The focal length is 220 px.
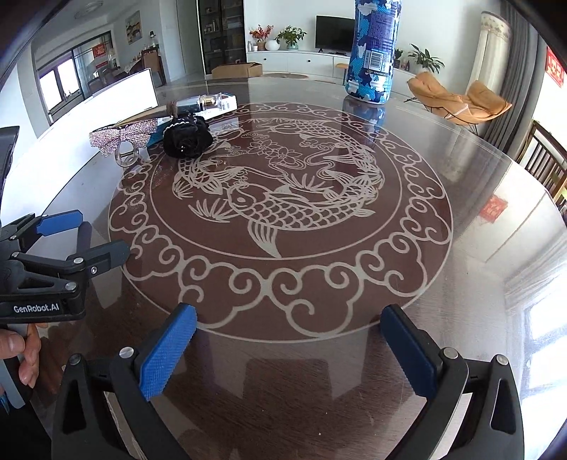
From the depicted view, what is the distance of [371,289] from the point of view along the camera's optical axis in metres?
0.121

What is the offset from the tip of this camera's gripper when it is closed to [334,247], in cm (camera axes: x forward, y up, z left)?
(0.9, 3.3, -2.9)

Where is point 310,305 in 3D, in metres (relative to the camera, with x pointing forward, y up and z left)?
(0.117, -0.035, -0.013)

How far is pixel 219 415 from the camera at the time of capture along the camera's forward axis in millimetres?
80

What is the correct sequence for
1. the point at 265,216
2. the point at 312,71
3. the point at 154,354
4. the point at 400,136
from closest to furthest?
the point at 154,354 → the point at 265,216 → the point at 400,136 → the point at 312,71

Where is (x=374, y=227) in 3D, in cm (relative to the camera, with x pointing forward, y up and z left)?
(14.8, 1.1, -6.3)

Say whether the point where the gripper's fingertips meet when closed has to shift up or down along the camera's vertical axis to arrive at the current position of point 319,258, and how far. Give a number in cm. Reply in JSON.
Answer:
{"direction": "up", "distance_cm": 2.7}

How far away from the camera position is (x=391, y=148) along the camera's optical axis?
0.716 feet

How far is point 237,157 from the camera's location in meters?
0.199

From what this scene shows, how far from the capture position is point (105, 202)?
0.560ft

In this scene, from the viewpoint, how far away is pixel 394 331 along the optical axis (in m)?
0.090

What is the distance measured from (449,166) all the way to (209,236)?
28.4 centimetres

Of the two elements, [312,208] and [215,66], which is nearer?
[312,208]

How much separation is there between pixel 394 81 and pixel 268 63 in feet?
5.243

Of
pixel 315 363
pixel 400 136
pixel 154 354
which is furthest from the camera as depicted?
pixel 400 136

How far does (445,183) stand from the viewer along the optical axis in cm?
18.6

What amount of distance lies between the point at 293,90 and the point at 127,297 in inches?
16.48

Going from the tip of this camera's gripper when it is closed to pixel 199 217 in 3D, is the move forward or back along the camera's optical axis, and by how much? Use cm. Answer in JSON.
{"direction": "forward", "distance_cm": 2.5}

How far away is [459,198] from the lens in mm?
174

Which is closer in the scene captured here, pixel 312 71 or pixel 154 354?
pixel 154 354

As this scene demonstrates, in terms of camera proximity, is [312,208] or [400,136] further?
[400,136]

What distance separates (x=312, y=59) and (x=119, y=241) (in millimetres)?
2870

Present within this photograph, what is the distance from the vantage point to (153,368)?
0.060 meters

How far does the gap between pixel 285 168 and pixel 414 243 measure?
0.124 metres

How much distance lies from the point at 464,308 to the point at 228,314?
0.512 ft

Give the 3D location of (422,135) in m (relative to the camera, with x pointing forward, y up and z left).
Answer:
(0.254, 0.163, -0.206)

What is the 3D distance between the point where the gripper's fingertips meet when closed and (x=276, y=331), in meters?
0.024
